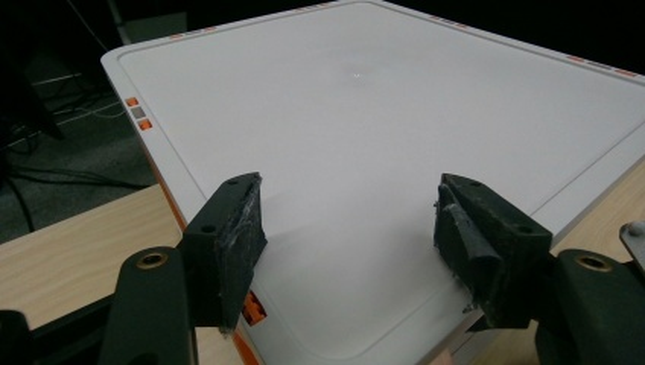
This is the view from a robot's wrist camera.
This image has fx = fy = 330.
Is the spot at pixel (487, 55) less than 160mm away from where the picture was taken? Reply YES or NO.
NO
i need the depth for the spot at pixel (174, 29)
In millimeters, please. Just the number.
1687
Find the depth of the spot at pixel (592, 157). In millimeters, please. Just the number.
134
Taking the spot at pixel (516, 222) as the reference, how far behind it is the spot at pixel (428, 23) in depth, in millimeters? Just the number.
204
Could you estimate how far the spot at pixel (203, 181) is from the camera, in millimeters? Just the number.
117
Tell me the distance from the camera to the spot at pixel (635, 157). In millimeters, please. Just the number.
134
